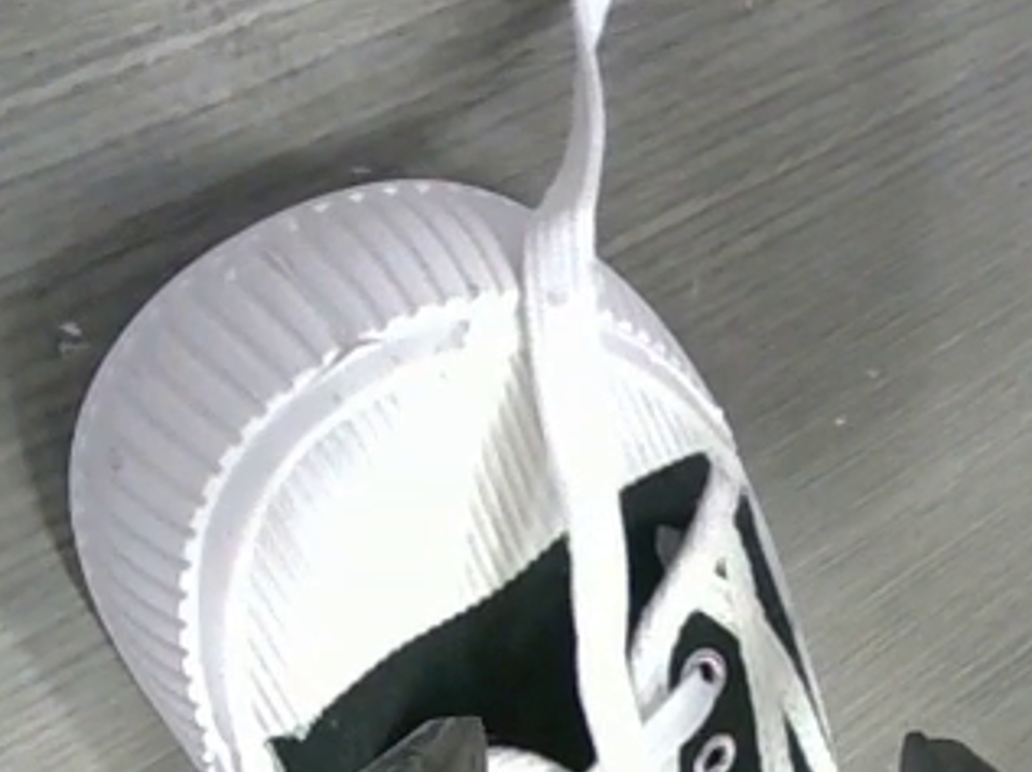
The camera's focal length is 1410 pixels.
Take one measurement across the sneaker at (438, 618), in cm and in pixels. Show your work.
Physical size ≈ 9.6 cm
Endpoints: (131, 670), (773, 562)
Size in the image = sqrt((773 - 131)^2 + (670 - 562)^2) = 651 px
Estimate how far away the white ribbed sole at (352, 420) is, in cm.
18.0
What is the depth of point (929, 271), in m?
0.280
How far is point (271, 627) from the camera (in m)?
0.171
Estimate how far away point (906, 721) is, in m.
0.343
